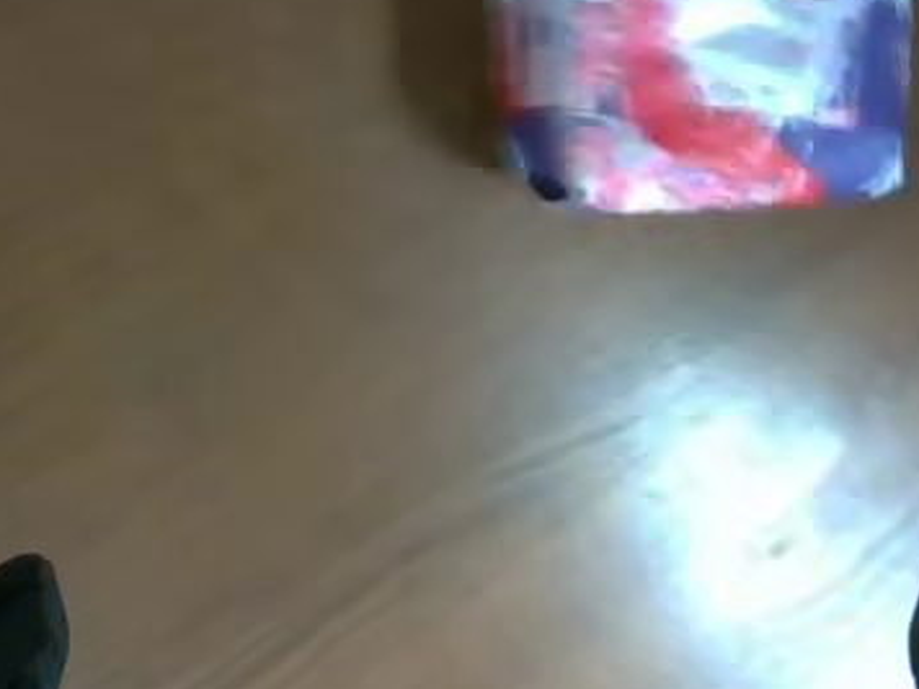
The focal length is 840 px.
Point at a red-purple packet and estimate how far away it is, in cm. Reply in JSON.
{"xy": [703, 19], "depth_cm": 23.6}
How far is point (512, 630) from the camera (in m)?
0.313
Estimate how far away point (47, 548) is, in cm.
26.2
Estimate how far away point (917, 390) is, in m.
0.354
